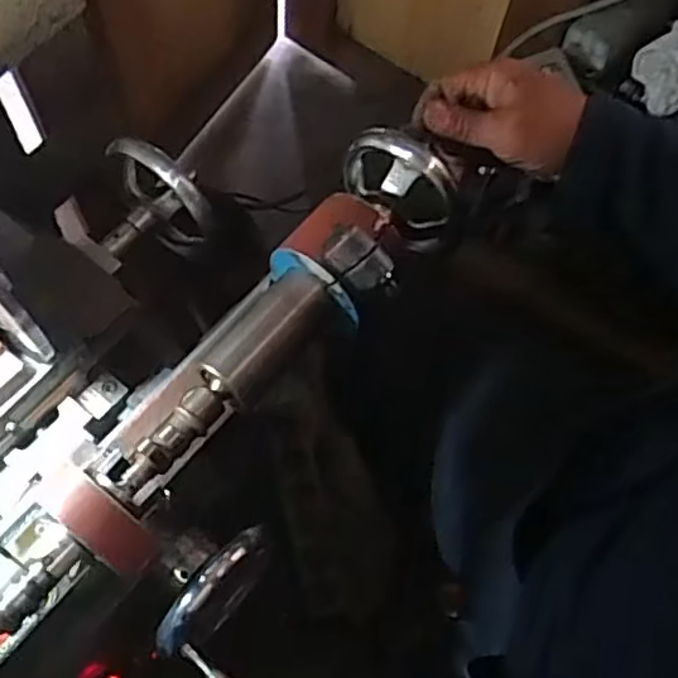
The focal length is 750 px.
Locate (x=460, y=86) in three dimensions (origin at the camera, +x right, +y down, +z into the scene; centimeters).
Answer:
(8.3, -17.5, 54.4)

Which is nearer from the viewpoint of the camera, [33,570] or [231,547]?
[33,570]

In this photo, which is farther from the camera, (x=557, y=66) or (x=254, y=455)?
(x=254, y=455)

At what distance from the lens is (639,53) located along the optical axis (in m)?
0.894

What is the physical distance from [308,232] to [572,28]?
54.6 cm

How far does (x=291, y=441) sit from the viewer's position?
39.03 inches

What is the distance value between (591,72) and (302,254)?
0.555 metres

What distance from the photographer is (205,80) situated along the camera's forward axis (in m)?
1.462

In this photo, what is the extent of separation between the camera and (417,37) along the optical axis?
4.841 feet

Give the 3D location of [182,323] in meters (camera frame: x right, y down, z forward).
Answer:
(-0.217, -0.020, 1.025)

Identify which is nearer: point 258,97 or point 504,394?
point 504,394

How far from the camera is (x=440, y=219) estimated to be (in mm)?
555

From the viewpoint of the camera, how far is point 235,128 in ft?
4.607

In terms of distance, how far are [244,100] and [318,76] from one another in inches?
9.81

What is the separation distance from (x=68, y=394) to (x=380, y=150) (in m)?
0.336

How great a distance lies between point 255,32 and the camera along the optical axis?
1.481 m

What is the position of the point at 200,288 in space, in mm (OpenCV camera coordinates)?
(-191, -68, 1021)

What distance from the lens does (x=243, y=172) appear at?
140.0cm

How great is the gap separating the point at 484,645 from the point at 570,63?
2.157 ft

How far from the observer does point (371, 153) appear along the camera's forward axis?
21.33 inches

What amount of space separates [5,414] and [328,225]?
303mm

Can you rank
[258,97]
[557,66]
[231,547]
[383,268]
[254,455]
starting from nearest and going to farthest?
[383,268] → [231,547] → [557,66] → [254,455] → [258,97]

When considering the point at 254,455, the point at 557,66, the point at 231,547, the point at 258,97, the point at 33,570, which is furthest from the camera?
the point at 258,97
